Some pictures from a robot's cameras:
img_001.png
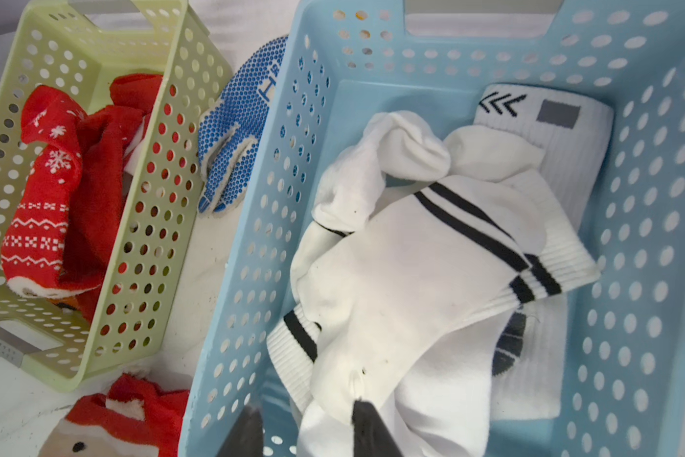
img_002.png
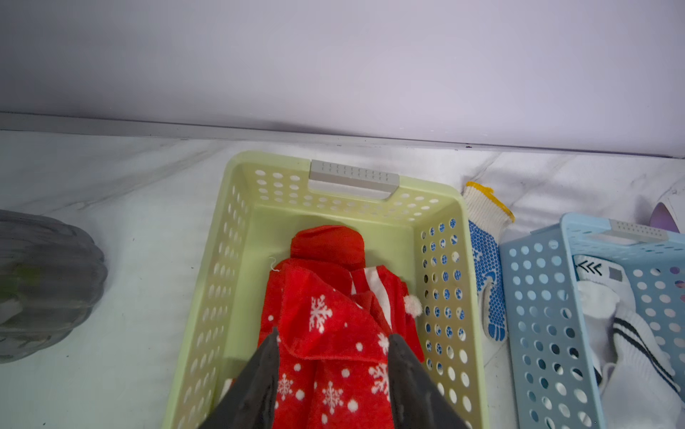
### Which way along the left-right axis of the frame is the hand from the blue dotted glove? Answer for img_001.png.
right

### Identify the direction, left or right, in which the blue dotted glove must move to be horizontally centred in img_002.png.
left

